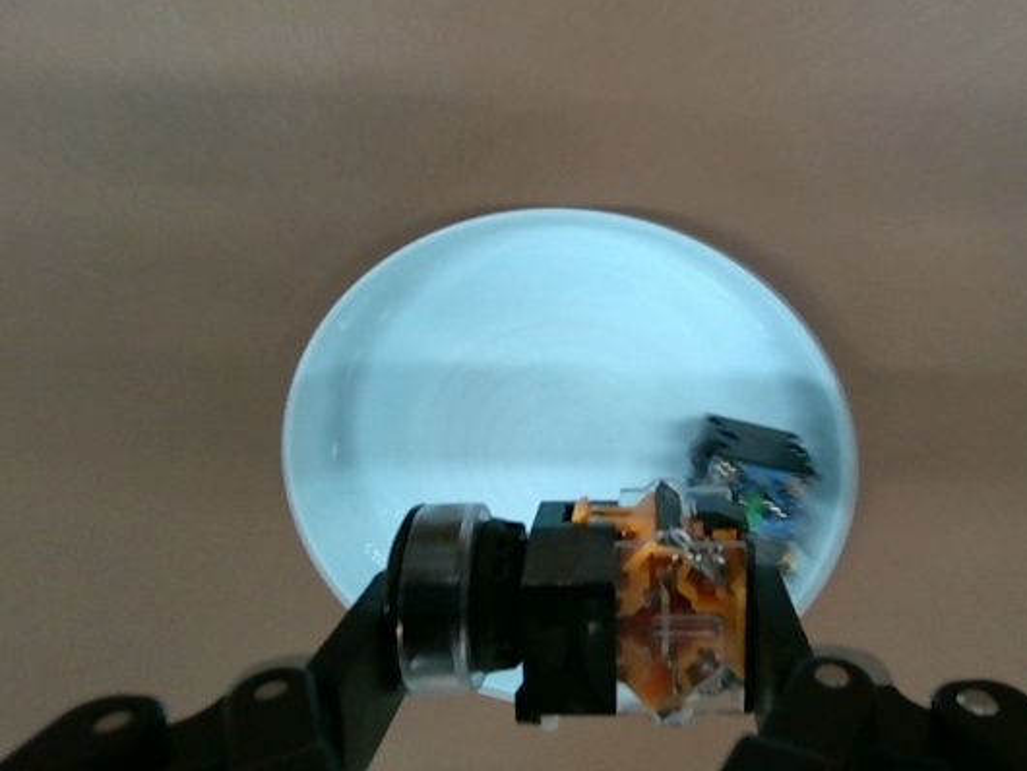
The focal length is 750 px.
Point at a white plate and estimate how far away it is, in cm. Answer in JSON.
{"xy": [531, 355], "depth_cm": 24.4}
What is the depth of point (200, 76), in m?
0.220
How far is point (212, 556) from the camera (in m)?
0.279
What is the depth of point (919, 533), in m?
0.267
